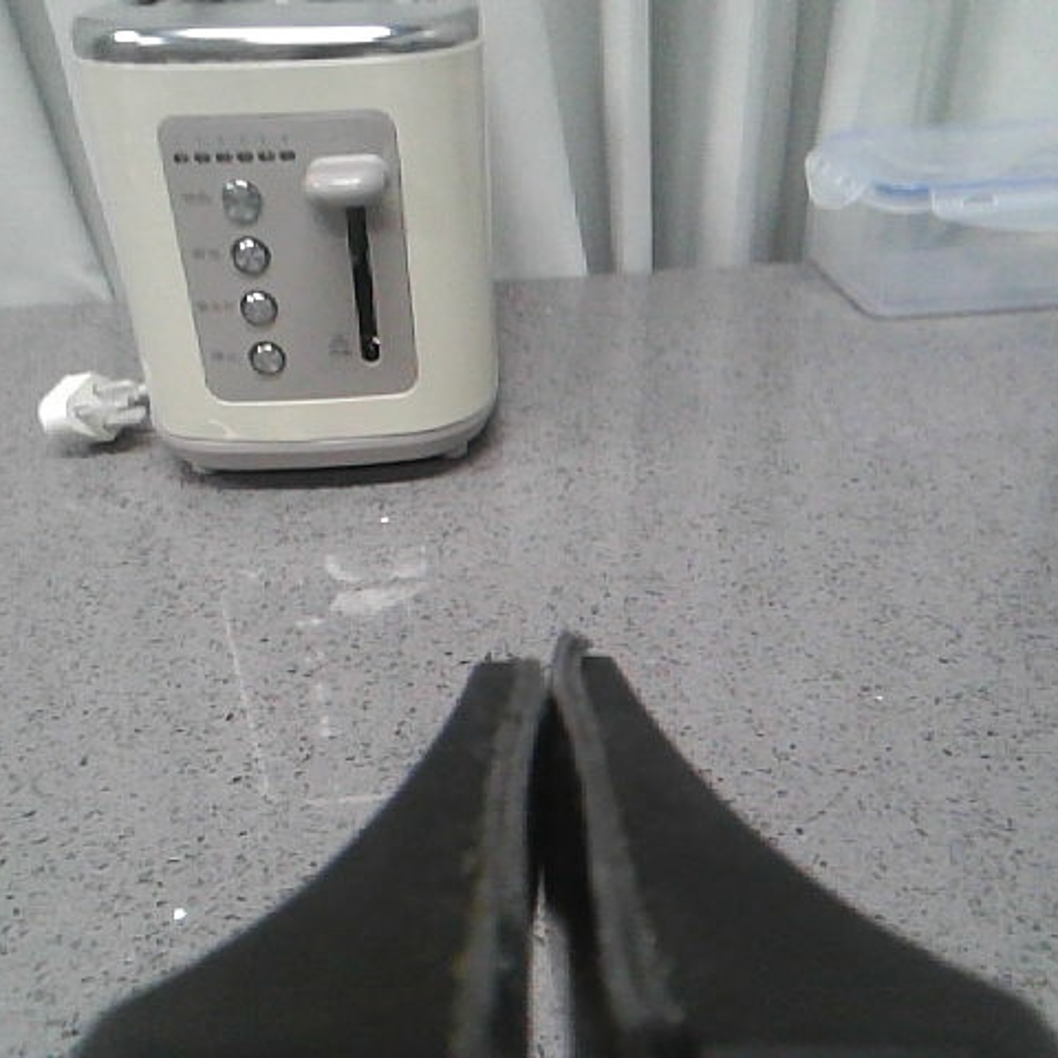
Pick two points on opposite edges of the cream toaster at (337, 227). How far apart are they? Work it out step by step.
Real span: about 14.0 cm
Endpoints: (113, 240), (485, 220)
Span in the image = sqrt((485 - 113)^2 + (240 - 220)^2) = 373 px
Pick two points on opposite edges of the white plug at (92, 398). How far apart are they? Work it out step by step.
Real span: about 3.1 cm
Endpoints: (92, 373), (92, 441)
Span in the image = 441 - 373 = 68 px
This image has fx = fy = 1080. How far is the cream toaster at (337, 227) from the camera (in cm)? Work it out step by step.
Depth = focal length * real span / span in the image = 1080 * 14.0 / 373 = 40.5 cm
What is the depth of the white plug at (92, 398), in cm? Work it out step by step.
Depth = focal length * real span / span in the image = 1080 * 3.1 / 68 = 49.2 cm
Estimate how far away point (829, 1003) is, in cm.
6.1
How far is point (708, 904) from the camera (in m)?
0.071
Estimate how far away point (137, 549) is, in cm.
42.3
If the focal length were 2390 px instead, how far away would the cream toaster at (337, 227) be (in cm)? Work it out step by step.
Depth = focal length * real span / span in the image = 2390 * 14.0 / 373 = 89.7 cm
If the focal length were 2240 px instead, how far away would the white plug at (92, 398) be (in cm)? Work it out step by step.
Depth = focal length * real span / span in the image = 2240 * 3.1 / 68 = 102.1 cm
